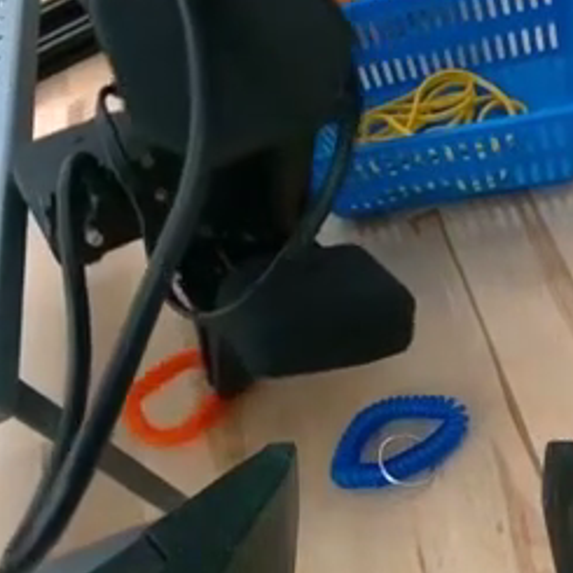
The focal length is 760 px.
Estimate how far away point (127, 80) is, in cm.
19.1
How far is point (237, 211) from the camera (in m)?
0.28
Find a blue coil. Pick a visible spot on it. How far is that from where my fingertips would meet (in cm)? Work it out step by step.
Where the fingertips would meet: at (427, 469), depth: about 11.0 cm
Blue coil: at (354, 473), depth: about 31.4 cm
Forward = object depth - fingertip depth = 31.4 - 11.0 = 20.4 cm
Right of the fingertips: about -1.1 cm
Down from the fingertips: about 3.8 cm
Distance = sqrt(forward^2 + right^2 + down^2) = sqrt(20.4^2 + (-1.1)^2 + 3.8^2) = 20.8 cm
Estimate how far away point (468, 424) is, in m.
0.32
